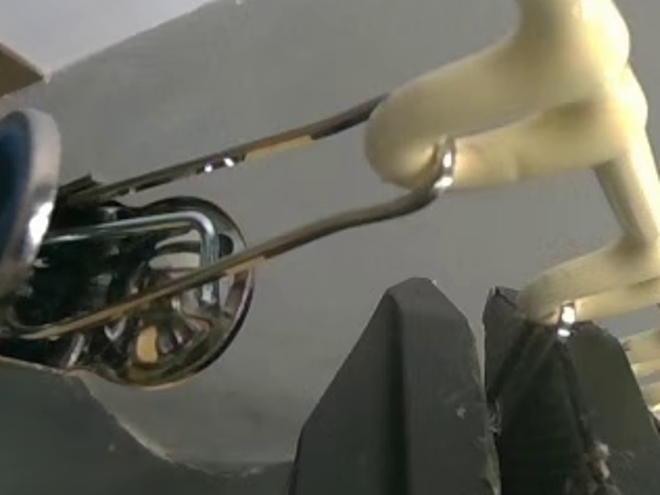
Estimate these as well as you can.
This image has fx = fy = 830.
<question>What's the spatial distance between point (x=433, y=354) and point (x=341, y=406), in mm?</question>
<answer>My estimate is 10 mm.</answer>
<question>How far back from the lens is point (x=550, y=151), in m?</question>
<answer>It's about 0.079 m away.</answer>
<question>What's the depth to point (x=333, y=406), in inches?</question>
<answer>Depth: 3.0 in.</answer>
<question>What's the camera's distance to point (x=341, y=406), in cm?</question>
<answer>That's 7.5 cm.</answer>
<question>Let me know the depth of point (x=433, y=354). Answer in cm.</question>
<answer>Looks like 7.5 cm.</answer>
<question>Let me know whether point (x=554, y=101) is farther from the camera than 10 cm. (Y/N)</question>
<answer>N</answer>
